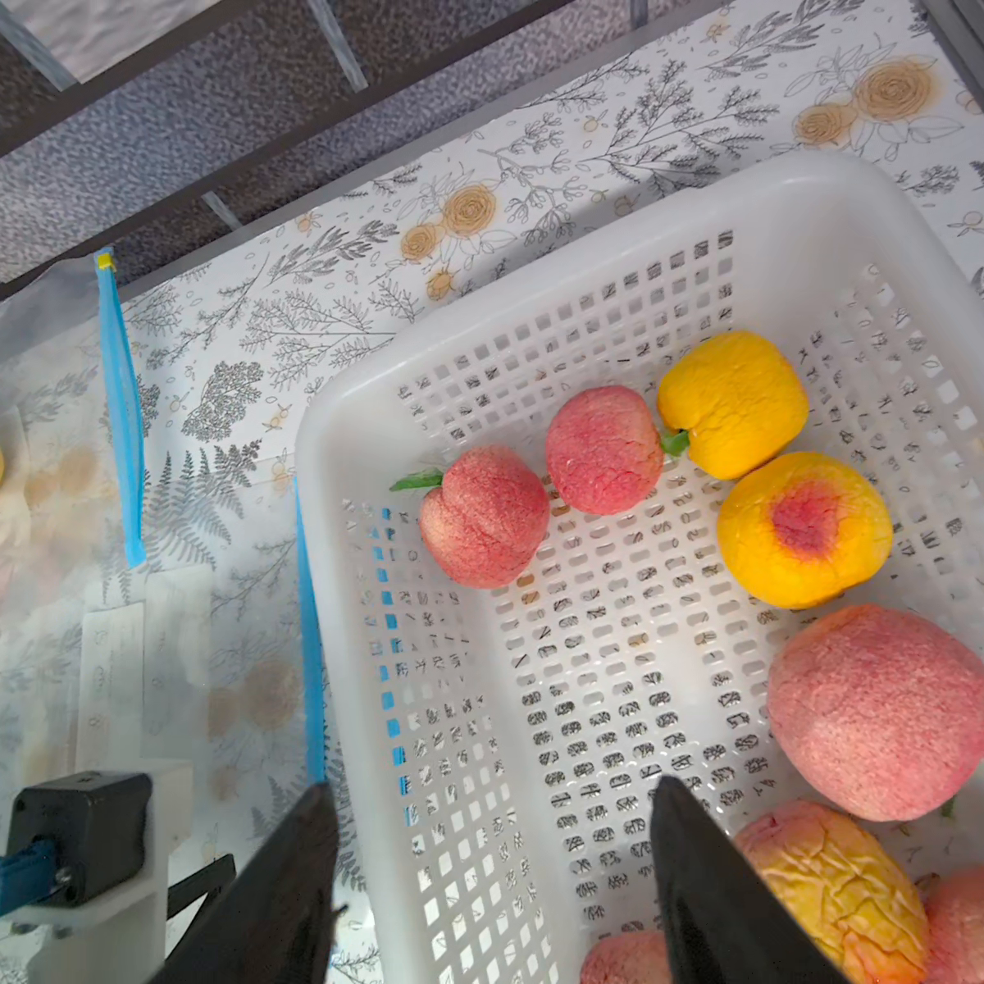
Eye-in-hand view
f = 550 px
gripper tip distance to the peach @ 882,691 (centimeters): 17.6
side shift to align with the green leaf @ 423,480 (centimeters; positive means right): -3.6
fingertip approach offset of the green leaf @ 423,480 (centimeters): 20.2
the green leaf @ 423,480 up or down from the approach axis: down
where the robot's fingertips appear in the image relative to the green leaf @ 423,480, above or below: below
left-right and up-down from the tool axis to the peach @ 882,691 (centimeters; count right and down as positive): (14.1, 6.0)
